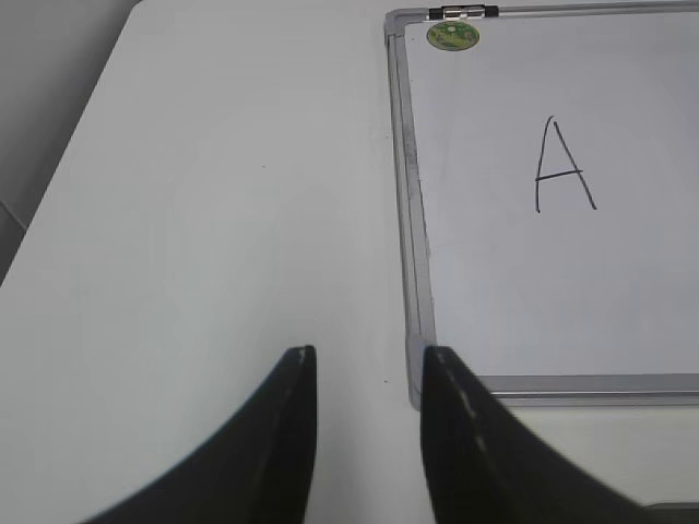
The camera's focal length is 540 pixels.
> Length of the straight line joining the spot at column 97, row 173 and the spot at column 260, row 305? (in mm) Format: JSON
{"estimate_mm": 212}
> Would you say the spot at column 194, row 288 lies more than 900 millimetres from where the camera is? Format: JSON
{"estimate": false}
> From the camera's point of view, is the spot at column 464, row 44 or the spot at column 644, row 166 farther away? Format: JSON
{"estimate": "spot at column 464, row 44"}
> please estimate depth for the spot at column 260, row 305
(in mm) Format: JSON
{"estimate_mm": 388}
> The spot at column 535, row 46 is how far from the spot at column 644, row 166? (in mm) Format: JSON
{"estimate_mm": 183}
